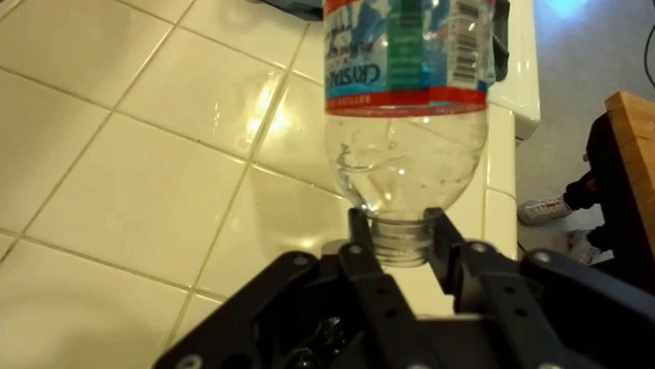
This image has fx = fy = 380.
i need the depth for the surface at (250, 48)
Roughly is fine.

The surface at (250, 48) sits about 37 cm away.

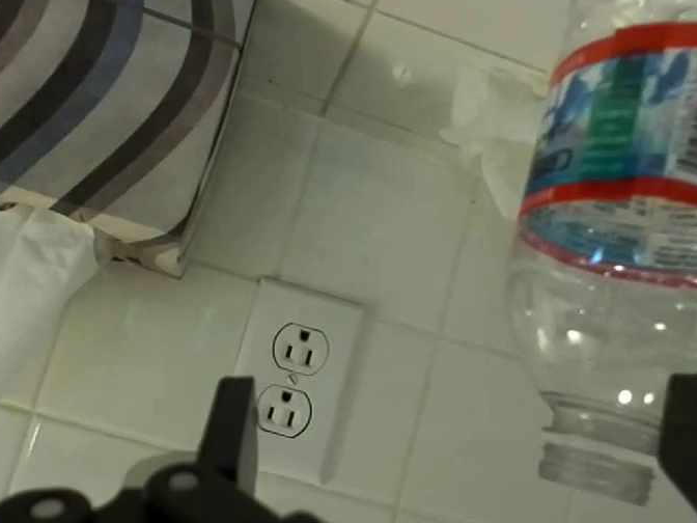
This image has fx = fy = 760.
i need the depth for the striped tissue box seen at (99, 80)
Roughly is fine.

The striped tissue box seen at (99, 80) sits about 35 cm away.

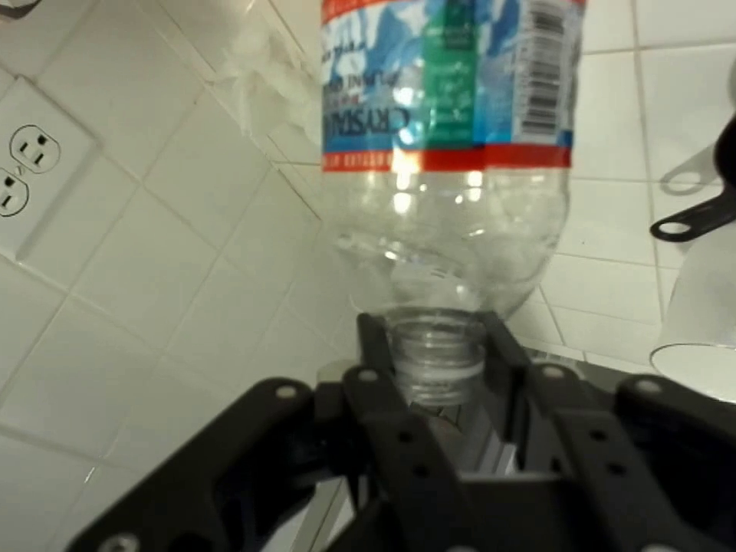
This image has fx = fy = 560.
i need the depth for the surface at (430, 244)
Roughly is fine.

The surface at (430, 244) sits about 14 cm away.

